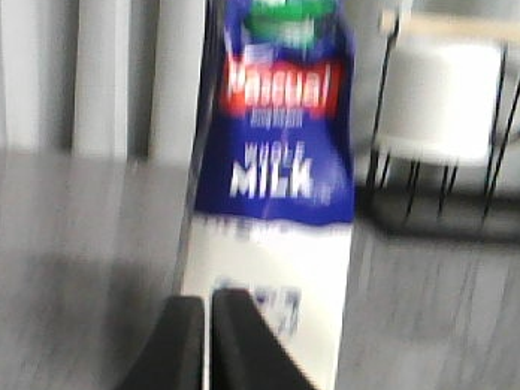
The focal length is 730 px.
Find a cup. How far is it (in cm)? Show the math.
Pixel: (438, 106)
Opposite edges: (436, 163), (457, 42)
Size in the image = sqrt((457 - 436)^2 + (163 - 42)^2) = 123 px
True size: about 9.7 cm
Depth = focal length * true size / size in the image = 730 * 9.7 / 123 = 57.6 cm
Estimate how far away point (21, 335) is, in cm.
40.4
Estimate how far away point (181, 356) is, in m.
0.095
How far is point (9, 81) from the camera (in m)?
0.758
